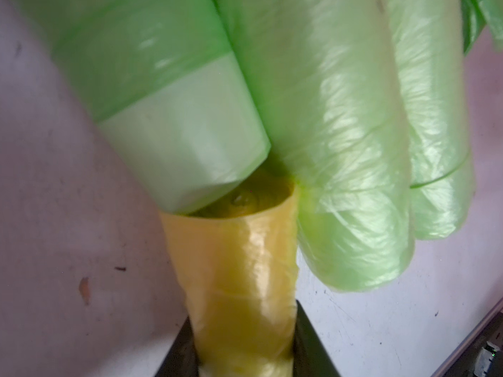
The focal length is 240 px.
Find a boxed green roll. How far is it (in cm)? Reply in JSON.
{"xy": [307, 26], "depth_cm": 5.4}
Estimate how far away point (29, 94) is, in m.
0.07
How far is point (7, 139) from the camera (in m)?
0.07
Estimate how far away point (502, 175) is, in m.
0.28
